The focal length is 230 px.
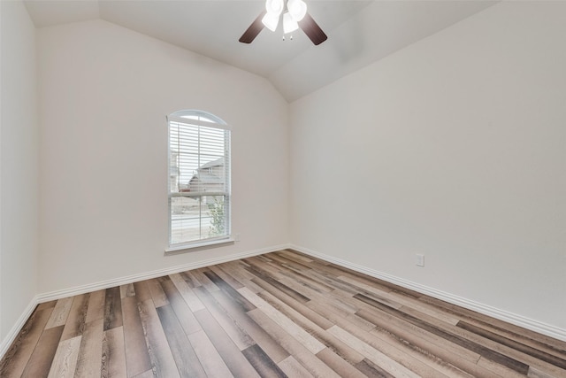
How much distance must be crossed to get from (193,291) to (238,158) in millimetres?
2006

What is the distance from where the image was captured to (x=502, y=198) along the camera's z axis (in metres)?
2.05

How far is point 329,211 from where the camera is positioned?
3.64 meters

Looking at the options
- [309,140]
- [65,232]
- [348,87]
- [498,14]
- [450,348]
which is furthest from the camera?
[309,140]

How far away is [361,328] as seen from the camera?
1.92 metres

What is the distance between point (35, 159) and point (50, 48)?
1.17 metres

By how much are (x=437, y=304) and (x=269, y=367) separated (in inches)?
70.5

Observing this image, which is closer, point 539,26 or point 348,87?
point 539,26

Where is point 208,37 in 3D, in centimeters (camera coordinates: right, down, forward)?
(-95, -193, 299)

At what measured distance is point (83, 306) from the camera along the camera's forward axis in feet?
7.53

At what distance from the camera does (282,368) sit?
150cm

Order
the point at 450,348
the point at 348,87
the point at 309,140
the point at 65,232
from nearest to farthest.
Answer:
the point at 450,348 → the point at 65,232 → the point at 348,87 → the point at 309,140

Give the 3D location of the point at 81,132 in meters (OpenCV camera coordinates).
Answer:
(-2.20, -0.62, 2.57)

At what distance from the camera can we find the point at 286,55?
3406 millimetres

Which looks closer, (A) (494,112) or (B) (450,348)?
(B) (450,348)

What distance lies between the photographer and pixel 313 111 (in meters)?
3.89

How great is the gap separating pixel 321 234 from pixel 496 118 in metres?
2.52

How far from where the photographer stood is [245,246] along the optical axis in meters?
3.85

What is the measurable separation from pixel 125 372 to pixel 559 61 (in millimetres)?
3778

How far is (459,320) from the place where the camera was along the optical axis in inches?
80.1

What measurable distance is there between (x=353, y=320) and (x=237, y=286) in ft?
4.42

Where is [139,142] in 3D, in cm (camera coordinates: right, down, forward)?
(-177, -57, 289)

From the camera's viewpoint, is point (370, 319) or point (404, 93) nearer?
point (370, 319)
